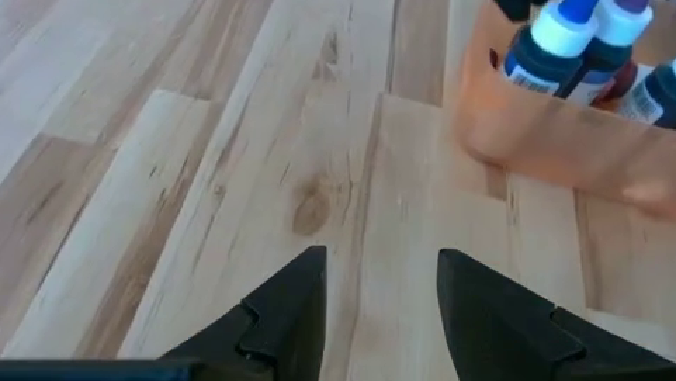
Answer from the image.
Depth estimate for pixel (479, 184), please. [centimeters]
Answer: 27.3 cm.
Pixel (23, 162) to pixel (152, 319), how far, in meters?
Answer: 0.112 m.
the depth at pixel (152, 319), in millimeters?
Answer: 204 mm.
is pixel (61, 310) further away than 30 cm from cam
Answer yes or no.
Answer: No.
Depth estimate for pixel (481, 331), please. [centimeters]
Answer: 8.1 cm.
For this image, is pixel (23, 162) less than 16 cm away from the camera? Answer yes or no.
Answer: No.
